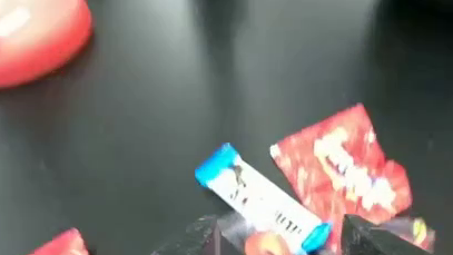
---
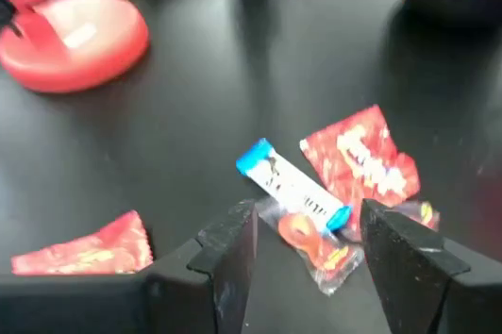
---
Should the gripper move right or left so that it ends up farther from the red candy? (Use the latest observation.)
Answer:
left
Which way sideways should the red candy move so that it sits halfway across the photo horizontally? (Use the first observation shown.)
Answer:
left
